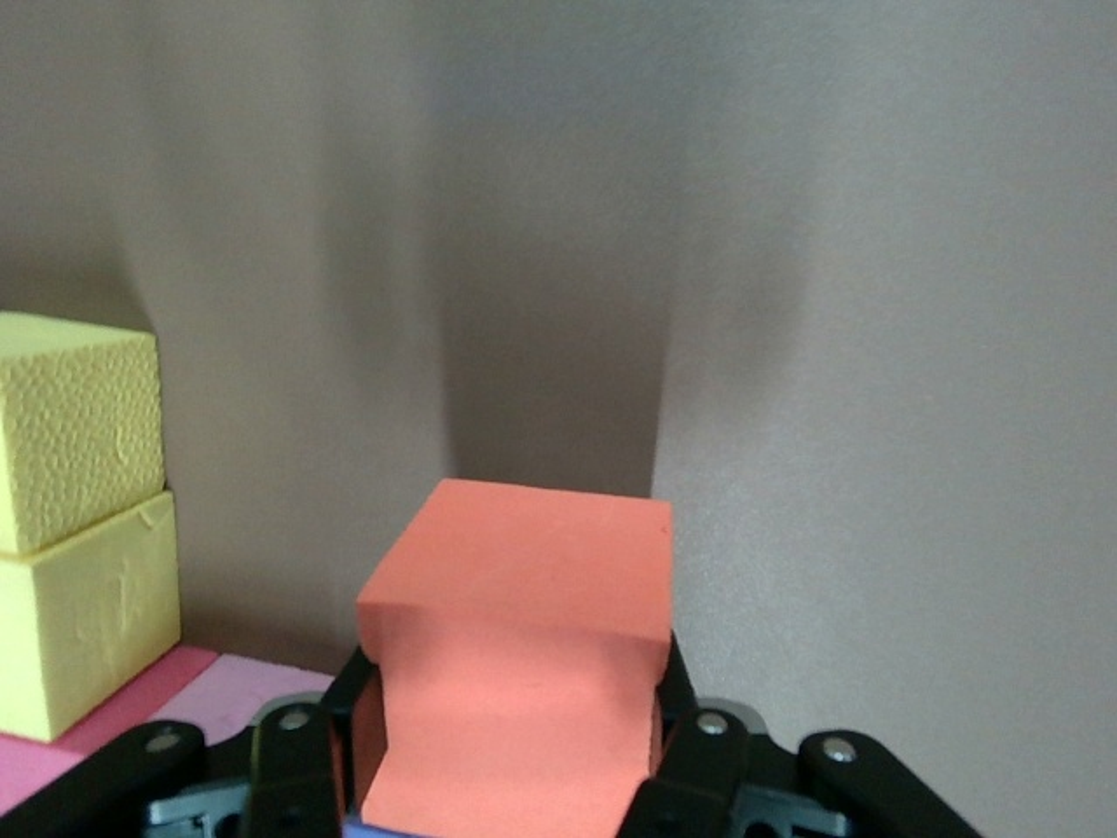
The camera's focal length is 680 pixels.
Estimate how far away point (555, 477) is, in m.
0.23
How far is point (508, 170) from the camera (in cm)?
20.3
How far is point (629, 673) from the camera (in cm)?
12.8
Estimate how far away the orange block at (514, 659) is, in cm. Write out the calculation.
Physical size ≈ 6.0 cm
Edges: (371, 657), (666, 662)
Size in the image = √((666 - 371)² + (662 - 657)²) = 295 px
Depth = focal length × physical size / size in the image = 680 × 6.0 / 295 = 13.8 cm
